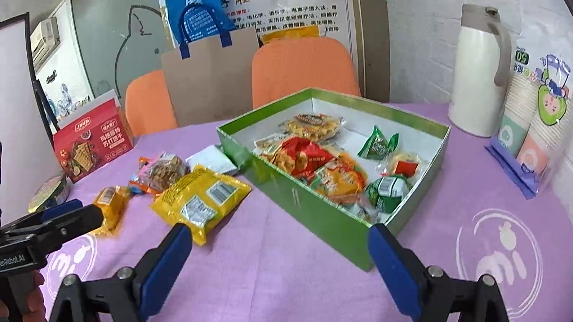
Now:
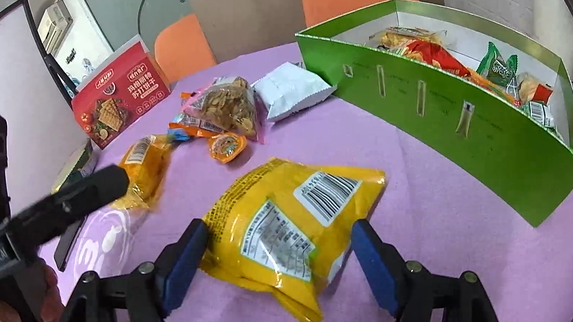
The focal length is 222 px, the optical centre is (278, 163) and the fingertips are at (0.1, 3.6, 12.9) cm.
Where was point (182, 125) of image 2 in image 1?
[138, 183]
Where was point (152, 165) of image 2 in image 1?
[116, 207]
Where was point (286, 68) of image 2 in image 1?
[210, 151]
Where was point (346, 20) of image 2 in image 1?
[262, 111]
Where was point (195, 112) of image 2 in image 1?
[146, 177]
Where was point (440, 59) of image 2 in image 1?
[308, 151]
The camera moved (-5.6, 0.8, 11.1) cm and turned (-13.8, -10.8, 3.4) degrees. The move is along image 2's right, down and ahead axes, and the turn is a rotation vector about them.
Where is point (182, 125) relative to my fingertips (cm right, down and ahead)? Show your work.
Same point in image 1: (138, 183)
Lens distortion: too large to triangulate
Estimated depth ≈ 22.5 cm
Right of the camera ≈ -10.5 cm
Down from the camera ≈ -4.1 cm
Offset = (right, down, depth) - fingertips = (-10.5, -4.1, 22.5) - (0.1, 3.6, 12.9) = (-10.6, -7.7, 9.6) cm
Would the fingertips close on that exact spot? no
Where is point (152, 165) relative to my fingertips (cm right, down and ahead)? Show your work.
Same point in image 1: (116, 207)
Lens distortion: too large to triangulate
Estimated depth ≈ 22.2 cm
Right of the camera ≈ -14.2 cm
Down from the camera ≈ 0.2 cm
Offset = (right, down, depth) - fingertips = (-14.2, 0.2, 22.2) - (0.1, 3.6, 12.9) = (-14.3, -3.4, 9.3) cm
Would the fingertips close on that exact spot? no
